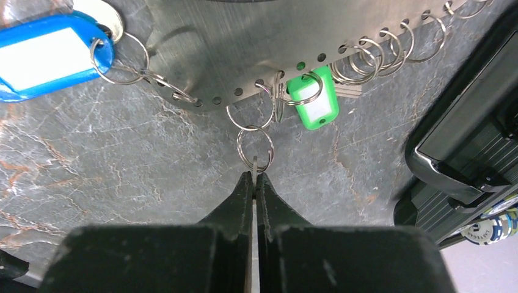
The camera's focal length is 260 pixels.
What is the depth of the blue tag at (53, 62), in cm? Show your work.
Real size ≈ 2.3 cm
Endpoints: (41, 19), (61, 88)
Size in the image = sqrt((61 - 41)^2 + (88 - 19)^2) = 72 px
Distance = focal length * real size / size in the image = 260 * 2.3 / 72 = 8.3 cm
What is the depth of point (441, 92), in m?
0.176
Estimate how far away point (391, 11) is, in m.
0.119
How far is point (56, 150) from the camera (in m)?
0.116
